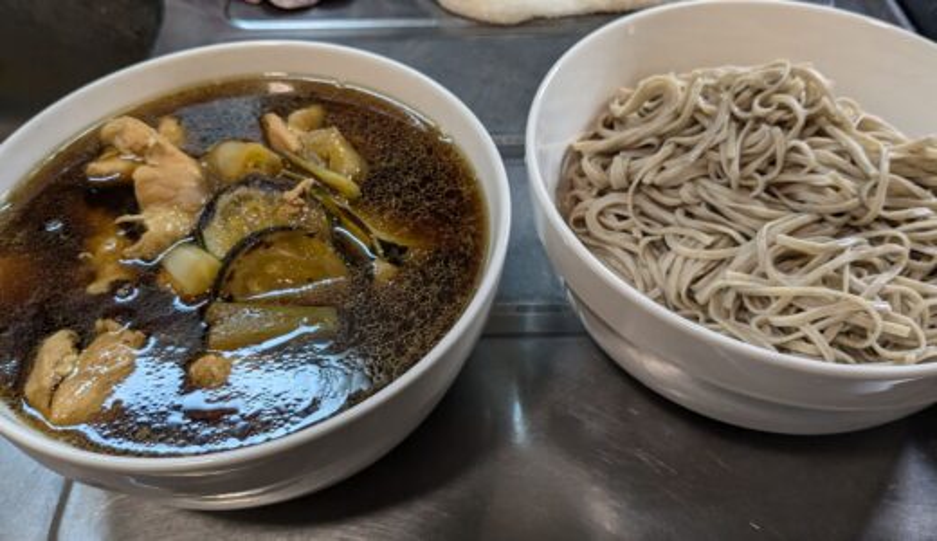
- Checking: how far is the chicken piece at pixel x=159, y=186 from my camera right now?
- 441 millimetres
